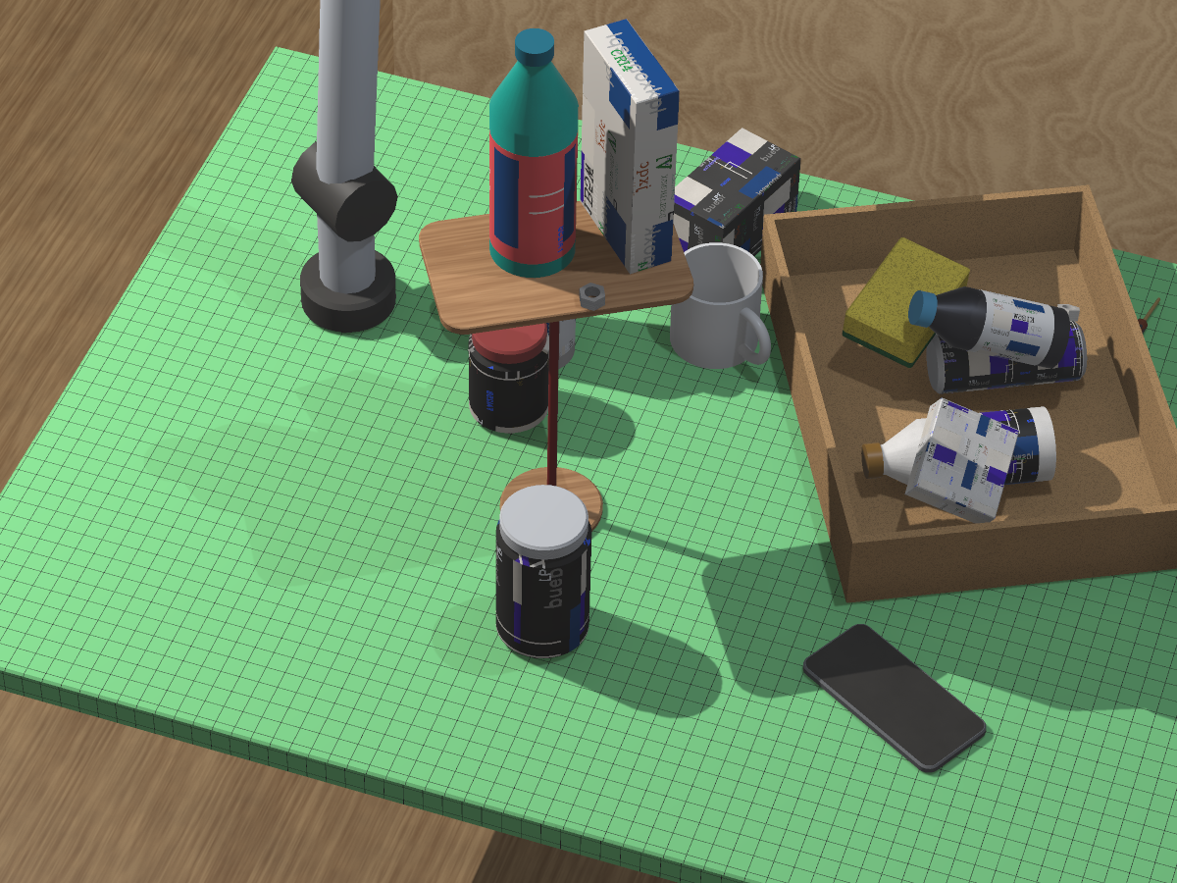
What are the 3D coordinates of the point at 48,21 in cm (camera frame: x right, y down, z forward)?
(-67.8, -52.7, 470.6)

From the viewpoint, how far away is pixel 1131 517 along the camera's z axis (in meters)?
3.12

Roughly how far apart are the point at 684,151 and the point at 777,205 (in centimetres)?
14.8

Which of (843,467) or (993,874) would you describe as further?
(843,467)

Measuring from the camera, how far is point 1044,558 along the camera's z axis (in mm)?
3146

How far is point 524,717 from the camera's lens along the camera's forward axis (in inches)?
120.33

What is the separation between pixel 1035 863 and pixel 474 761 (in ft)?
1.50

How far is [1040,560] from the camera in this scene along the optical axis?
3147 mm

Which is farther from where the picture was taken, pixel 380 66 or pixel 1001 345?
pixel 380 66

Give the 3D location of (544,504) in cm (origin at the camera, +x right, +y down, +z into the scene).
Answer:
(-3.5, 5.1, 303.2)

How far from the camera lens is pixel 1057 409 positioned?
3305 mm

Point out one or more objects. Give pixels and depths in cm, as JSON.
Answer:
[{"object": "bottle", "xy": [533, 163], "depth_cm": 289.5}, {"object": "mug", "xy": [721, 309], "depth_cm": 328.2}]

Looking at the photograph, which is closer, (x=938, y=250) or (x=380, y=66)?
(x=938, y=250)

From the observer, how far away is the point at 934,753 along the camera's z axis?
3028 mm

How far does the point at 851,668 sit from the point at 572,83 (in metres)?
1.10

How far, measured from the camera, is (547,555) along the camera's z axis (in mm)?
3005

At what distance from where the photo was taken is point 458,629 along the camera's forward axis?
10.237 feet

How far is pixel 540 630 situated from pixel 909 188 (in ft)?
3.42
